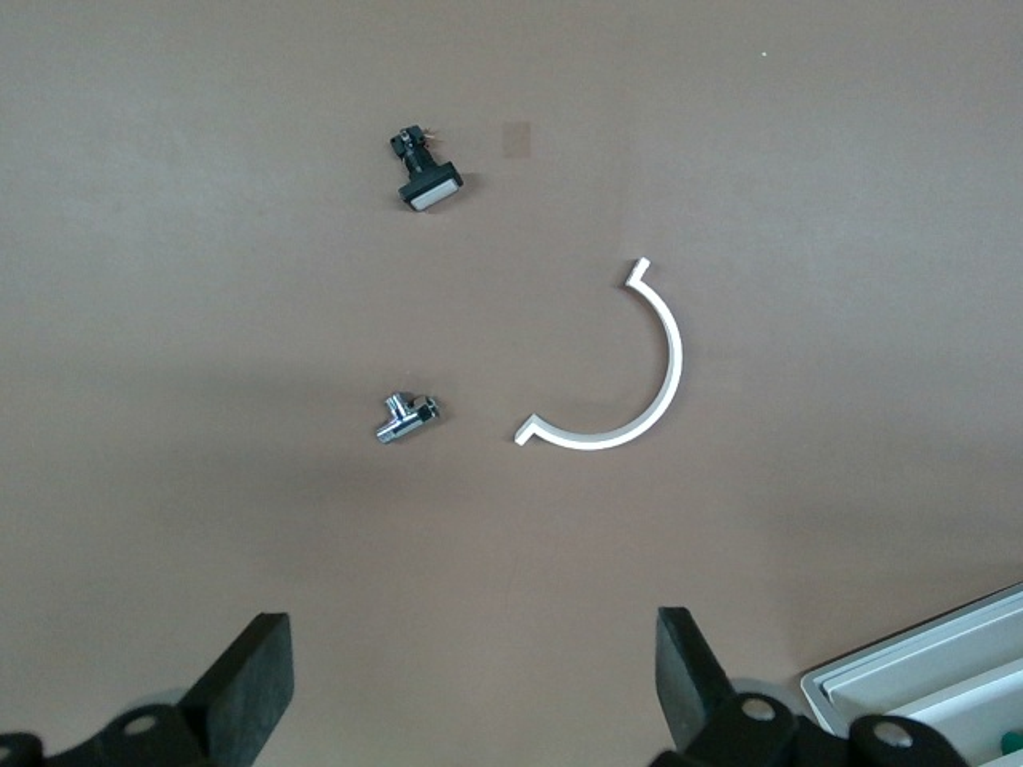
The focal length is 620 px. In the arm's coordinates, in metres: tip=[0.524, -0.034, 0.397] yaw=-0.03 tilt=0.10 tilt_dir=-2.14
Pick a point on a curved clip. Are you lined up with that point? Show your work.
Curved clip: pixel (534, 424)
Spot straight below the gripper: (529, 380)
Gap right in the picture ≈ 0.005 m
Gap up in the picture ≈ -0.037 m
Picture right, in the arm's axes = (cos(yaw), sin(yaw)) = (cos(-0.03), sin(-0.03)) = (1.000, -0.030)
Picture up, in the arm's axes = (-sin(yaw), cos(yaw)) = (0.030, 1.000)
Move = gap right · picture right + gap up · picture up = 0.005 · (1.000, -0.030) + (-0.037) · (0.030, 1.000) = (0.004, -0.037) m
New position = tip + move = (0.524, -0.034) + (0.004, -0.037) = (0.528, -0.071) m
Length of the move = √(0.004² + (-0.037)²) = 0.037 m
Lined up (within 0.02 m)? 0.037 ≥ 0.02, so no
